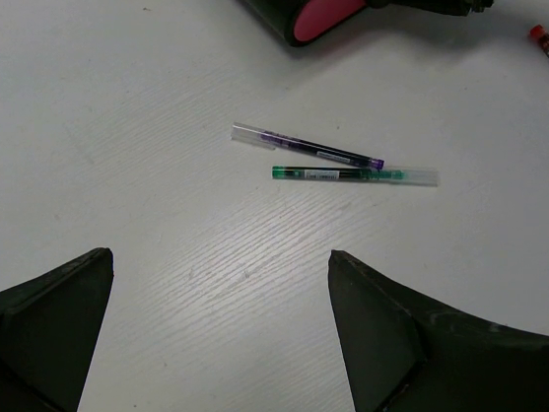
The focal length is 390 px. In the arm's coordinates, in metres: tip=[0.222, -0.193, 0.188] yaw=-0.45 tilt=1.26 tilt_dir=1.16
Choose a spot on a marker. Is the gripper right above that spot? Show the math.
Marker: at (249, 134)
Where the gripper would land: (249, 315)
Error right in the image ≈ 0.002 m
Error up in the image ≈ 0.165 m
Image right, in the arm's axes = (cos(yaw), sin(yaw)) = (cos(-0.45), sin(-0.45)) = (0.900, -0.435)
Image up, in the arm's axes = (-sin(yaw), cos(yaw)) = (0.435, 0.900)
Move = error right × image right + error up × image up = 0.002 × (0.900, -0.435) + 0.165 × (0.435, 0.900) = (0.074, 0.148) m
New position = tip + move = (0.222, -0.193) + (0.074, 0.148) = (0.296, -0.045) m
Length of the move = √(0.074² + 0.148²) = 0.165 m
Lined up (within 0.02 m)? 0.165 ≥ 0.02, so no
